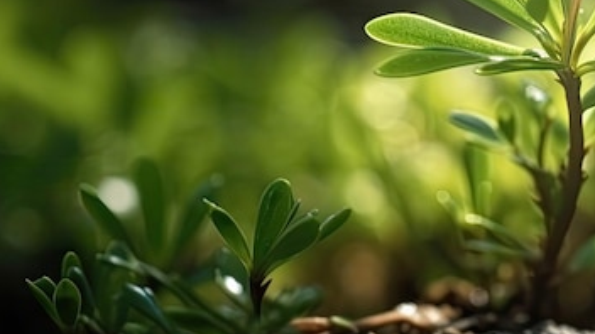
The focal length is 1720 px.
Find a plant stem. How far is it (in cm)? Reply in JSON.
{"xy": [563, 198], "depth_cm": 30.2}
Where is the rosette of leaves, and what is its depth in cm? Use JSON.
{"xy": [551, 19], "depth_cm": 29.0}
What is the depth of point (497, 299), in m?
0.34
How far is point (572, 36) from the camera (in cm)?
28.5
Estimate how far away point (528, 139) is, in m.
0.33
